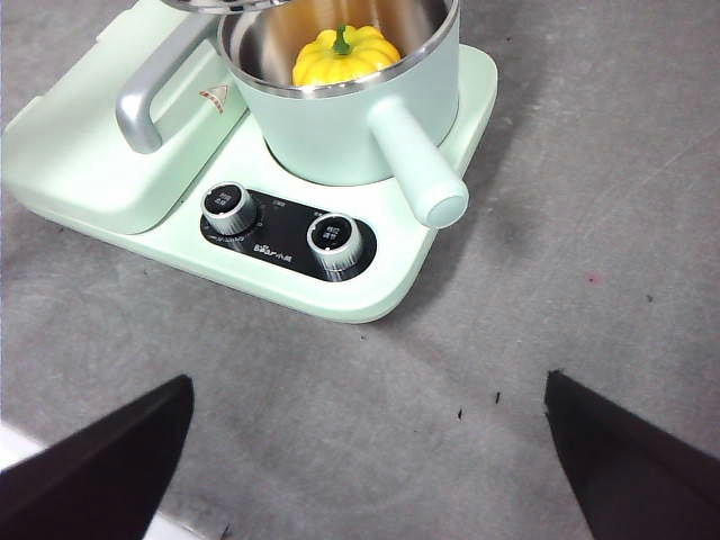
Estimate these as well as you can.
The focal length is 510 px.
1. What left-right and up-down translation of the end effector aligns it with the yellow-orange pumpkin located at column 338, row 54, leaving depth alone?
22 millimetres left, 83 millimetres up
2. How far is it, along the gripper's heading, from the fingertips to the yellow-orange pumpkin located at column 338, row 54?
288 millimetres
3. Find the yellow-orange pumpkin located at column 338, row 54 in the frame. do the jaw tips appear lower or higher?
lower
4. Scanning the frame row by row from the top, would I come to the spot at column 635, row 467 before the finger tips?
no
